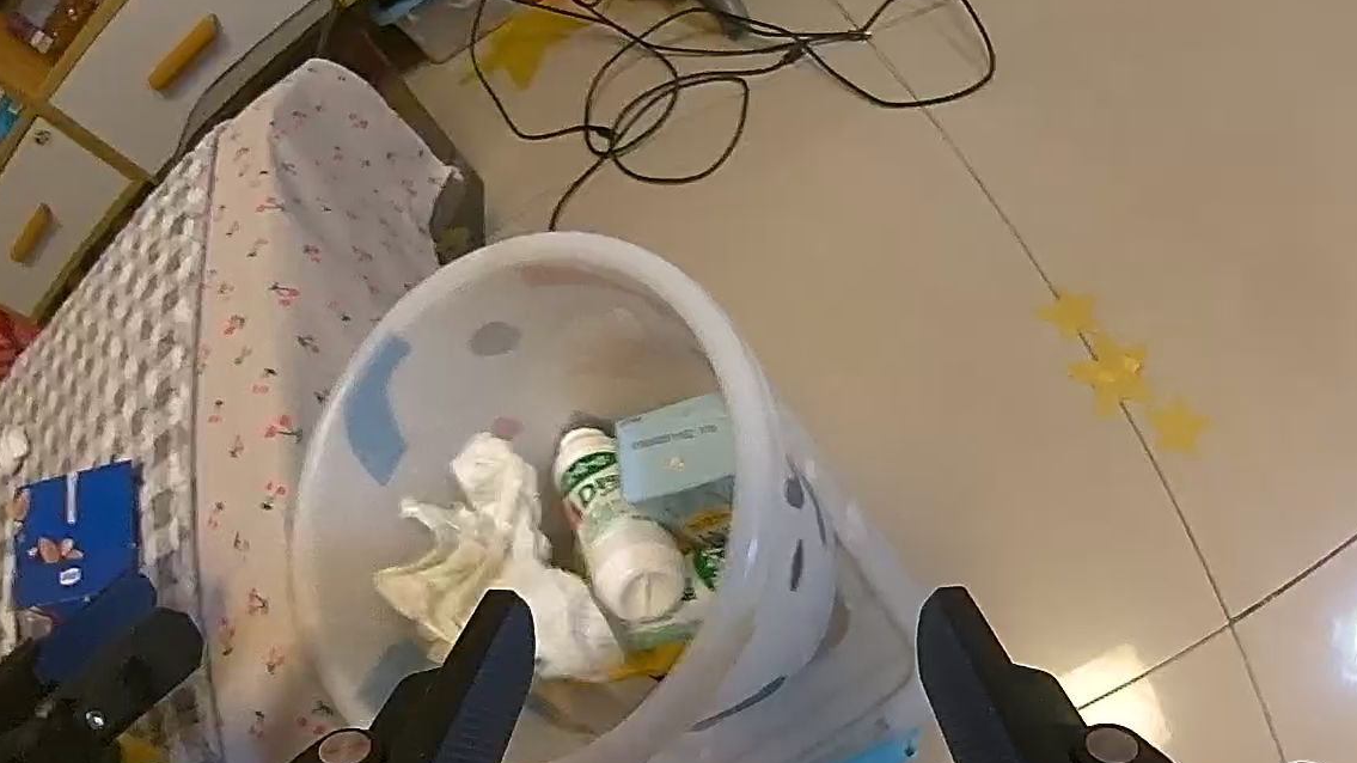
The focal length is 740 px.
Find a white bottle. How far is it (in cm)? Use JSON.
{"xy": [634, 563], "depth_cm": 27.2}
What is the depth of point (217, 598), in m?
0.251
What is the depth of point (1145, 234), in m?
0.484
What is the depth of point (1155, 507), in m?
0.425
